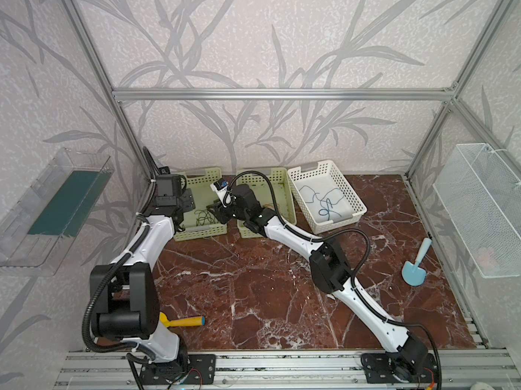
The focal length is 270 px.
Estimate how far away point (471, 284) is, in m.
0.922
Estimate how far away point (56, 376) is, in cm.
74.4
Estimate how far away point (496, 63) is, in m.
0.818
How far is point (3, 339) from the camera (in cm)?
59.5
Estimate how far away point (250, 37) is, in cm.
84.9
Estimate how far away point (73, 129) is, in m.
0.804
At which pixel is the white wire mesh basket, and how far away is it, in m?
(504, 227), 0.641 m
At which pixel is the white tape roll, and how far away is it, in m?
(477, 386), 0.718 m
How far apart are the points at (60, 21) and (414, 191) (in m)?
1.399
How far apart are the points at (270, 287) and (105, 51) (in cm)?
91.9
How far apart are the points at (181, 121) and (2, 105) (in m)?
0.549
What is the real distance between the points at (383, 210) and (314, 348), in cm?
60.2
